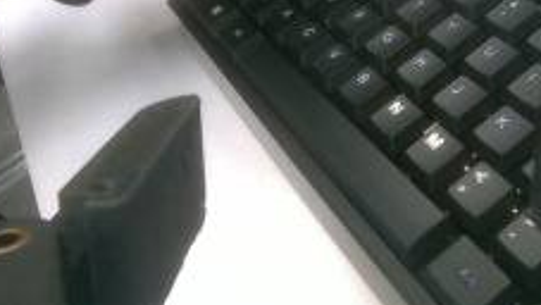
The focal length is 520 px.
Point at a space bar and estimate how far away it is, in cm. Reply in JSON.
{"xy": [403, 218], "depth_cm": 14.9}
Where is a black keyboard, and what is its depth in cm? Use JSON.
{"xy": [396, 63], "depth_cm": 18.9}
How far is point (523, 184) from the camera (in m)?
0.15
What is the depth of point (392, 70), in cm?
18.9
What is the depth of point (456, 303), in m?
0.13
